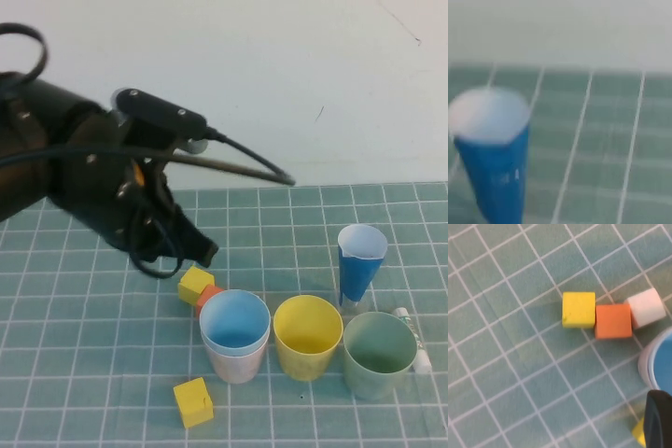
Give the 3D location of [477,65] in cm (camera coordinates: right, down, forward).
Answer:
(-8.0, -4.5, 67.0)

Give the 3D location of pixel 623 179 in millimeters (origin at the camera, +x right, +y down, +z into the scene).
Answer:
(49, 53, 546)

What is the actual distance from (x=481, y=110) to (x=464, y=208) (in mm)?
110

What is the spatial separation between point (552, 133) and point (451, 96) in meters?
0.106

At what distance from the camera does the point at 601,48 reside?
649 millimetres

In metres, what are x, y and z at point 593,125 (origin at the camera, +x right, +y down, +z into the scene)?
(0.029, 0.011, 0.599)

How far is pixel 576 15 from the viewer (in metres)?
0.630

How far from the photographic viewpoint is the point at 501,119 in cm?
43.5

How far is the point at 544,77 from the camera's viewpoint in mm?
654

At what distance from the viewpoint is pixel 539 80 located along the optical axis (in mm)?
649

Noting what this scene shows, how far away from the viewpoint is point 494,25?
25.66 inches

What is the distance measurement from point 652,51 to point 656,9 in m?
0.045

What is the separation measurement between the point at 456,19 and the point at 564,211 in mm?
235

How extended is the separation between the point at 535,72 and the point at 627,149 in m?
0.136

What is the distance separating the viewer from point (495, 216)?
1.561 ft

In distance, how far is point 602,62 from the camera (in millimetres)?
660

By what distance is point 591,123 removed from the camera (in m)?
0.599
